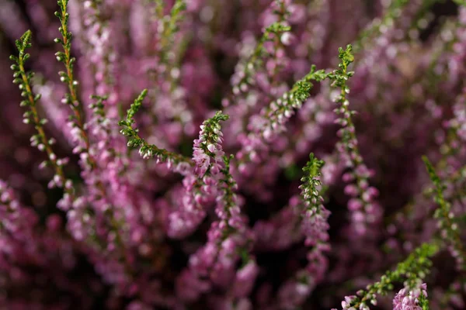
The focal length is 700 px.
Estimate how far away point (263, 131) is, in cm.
26.3
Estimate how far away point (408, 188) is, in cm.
35.6
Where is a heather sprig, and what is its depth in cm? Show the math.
Pixel: (352, 152)
Edges: (339, 48), (364, 232)
Apparent span = √((364 - 339)² + (232 - 48)²) = 186 px
True span ≈ 7.3 cm
Distance from the camera = focal length × true span / apparent span = 700 × 7.3 / 186 = 27.5 cm
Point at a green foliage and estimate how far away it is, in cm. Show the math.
Pixel: (33, 112)
Edges: (16, 41), (71, 198)
Apparent span = √((71 - 16)² + (198 - 41)²) = 166 px
True span ≈ 5.9 cm
Distance from the camera = focal length × true span / apparent span = 700 × 5.9 / 166 = 24.9 cm
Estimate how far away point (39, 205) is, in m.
0.364
